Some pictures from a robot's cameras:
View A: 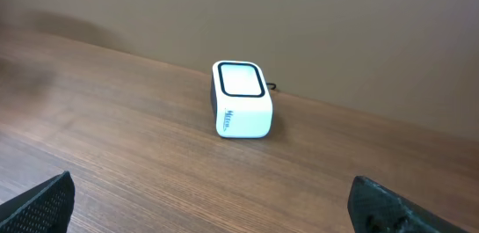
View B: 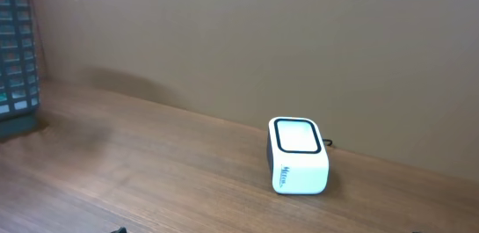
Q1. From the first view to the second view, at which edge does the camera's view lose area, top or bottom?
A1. Bottom.

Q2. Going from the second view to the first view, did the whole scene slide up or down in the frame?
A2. Up.

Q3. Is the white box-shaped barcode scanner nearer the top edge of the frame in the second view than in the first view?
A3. No.

